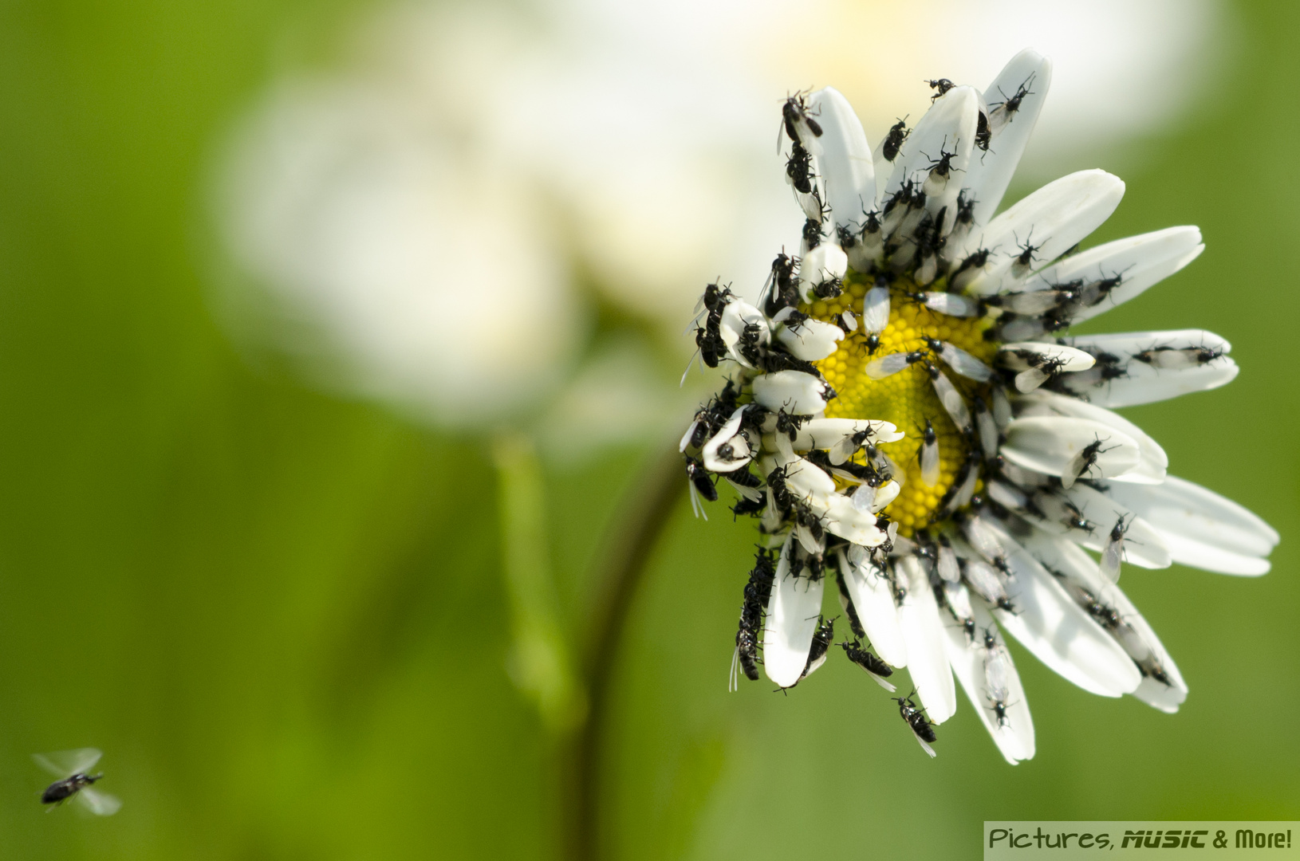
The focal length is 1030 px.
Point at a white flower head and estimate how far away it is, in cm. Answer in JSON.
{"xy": [957, 419], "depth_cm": 6.0}
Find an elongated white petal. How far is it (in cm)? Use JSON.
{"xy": [1122, 266], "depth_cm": 5.8}
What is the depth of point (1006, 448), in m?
0.06
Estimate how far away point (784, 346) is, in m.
0.05
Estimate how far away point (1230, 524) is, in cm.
6.1
